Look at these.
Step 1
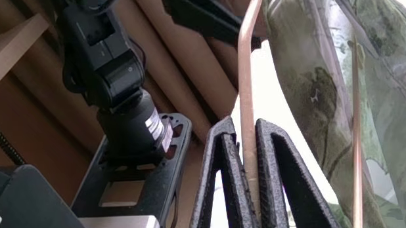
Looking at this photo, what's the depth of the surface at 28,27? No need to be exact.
1.4 metres

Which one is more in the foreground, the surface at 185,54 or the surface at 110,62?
The surface at 110,62

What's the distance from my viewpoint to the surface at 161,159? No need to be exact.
0.6 metres

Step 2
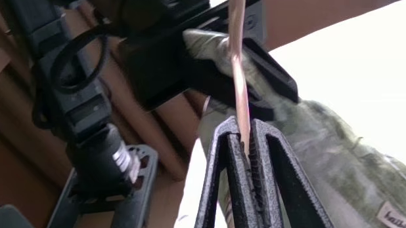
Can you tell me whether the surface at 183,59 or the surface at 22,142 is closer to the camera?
The surface at 183,59

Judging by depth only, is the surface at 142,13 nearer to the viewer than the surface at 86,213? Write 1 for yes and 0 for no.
1

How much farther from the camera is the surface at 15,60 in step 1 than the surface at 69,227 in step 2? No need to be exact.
0.7 metres

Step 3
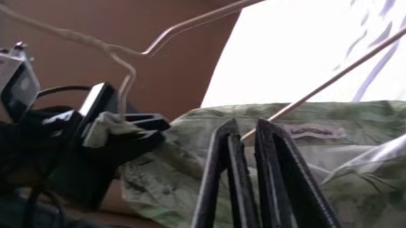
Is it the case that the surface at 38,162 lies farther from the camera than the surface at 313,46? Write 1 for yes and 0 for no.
0

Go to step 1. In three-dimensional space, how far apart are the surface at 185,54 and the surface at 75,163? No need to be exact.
0.8 metres

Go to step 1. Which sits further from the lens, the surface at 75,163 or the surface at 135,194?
The surface at 75,163

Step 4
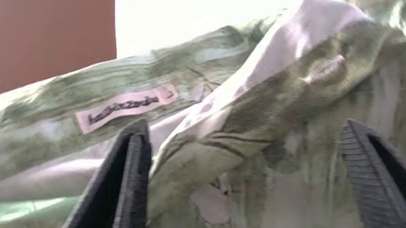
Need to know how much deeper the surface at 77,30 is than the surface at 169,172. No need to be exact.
1.2 metres

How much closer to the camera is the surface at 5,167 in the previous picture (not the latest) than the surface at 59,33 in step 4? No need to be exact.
1.0 metres

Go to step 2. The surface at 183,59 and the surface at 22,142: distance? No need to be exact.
1.7 metres

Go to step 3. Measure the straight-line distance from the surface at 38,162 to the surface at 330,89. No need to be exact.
0.4 metres

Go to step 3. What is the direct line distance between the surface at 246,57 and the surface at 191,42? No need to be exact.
0.9 metres

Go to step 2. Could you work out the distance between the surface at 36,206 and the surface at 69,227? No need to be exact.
1.4 metres

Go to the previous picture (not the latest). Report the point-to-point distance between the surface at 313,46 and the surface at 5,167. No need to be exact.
0.5 metres

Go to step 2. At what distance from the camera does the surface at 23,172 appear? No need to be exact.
1.8 metres

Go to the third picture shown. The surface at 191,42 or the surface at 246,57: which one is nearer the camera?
The surface at 246,57

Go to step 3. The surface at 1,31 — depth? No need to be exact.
1.4 metres

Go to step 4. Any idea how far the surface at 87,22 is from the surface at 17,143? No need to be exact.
1.3 metres

